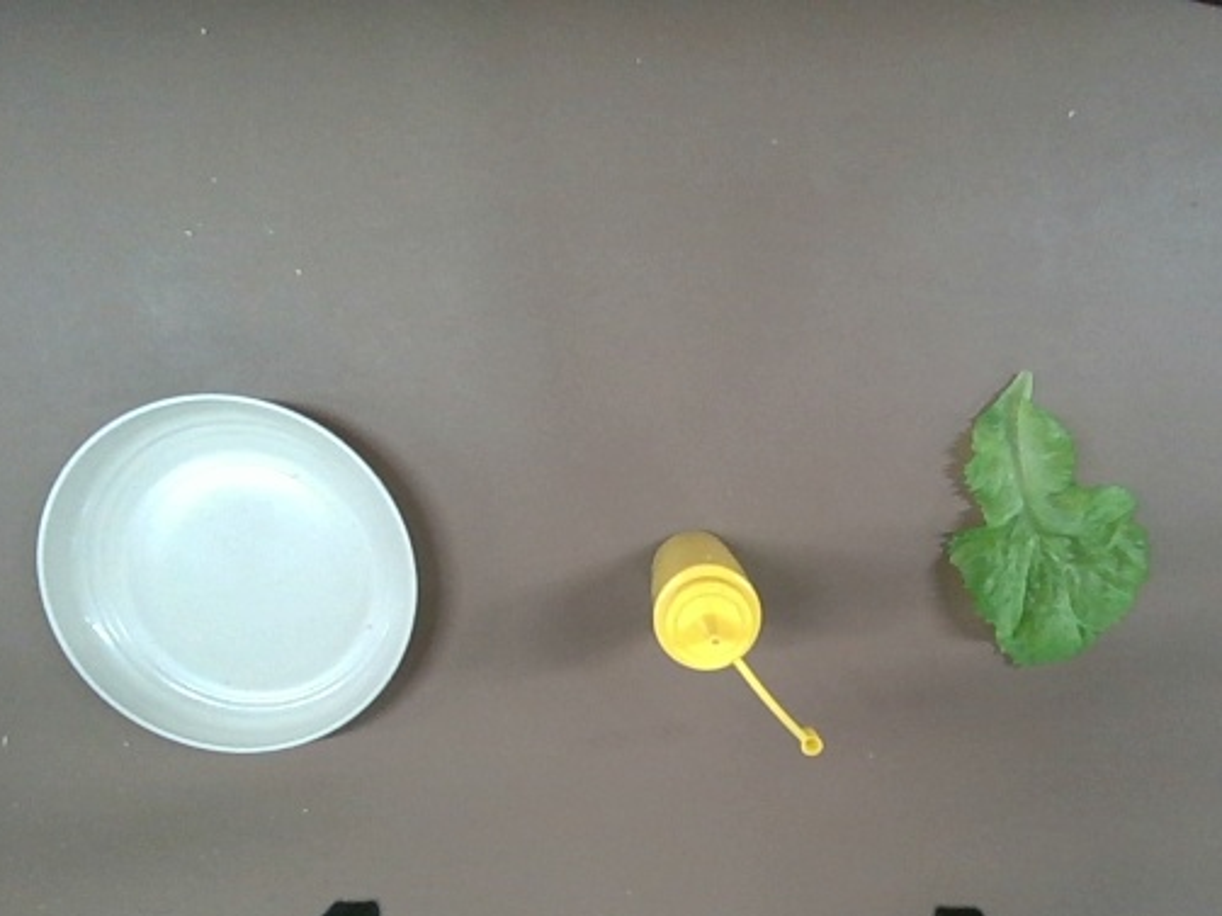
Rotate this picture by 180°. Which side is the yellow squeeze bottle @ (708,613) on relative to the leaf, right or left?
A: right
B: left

A

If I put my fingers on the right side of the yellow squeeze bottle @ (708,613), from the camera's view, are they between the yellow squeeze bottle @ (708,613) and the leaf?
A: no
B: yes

B

